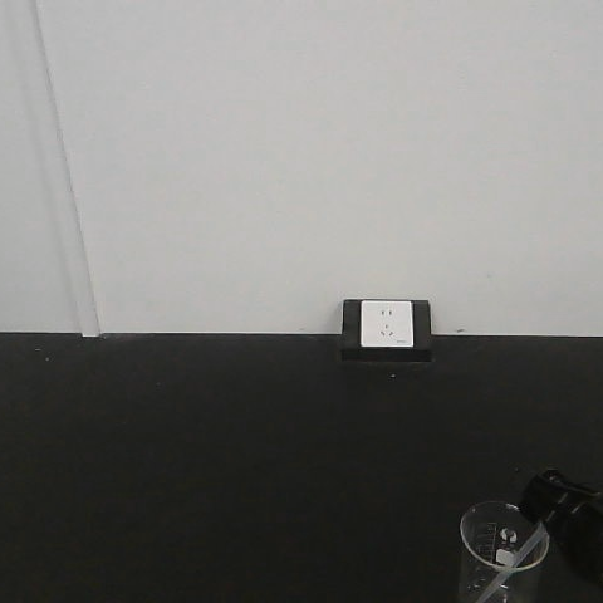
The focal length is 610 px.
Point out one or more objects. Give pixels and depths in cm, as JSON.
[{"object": "black socket mounting box", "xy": [422, 351], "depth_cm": 99.0}]
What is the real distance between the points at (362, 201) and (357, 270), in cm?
12.2
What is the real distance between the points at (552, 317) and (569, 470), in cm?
59.9
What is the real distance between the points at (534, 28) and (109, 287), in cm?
79.9
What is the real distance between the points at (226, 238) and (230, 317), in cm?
14.7
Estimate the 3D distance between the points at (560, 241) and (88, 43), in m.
0.784
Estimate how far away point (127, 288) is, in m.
1.059
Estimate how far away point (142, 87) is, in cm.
91.8
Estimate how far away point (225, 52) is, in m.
0.892
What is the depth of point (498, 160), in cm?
95.0
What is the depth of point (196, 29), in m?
0.883
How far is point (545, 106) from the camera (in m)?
0.924
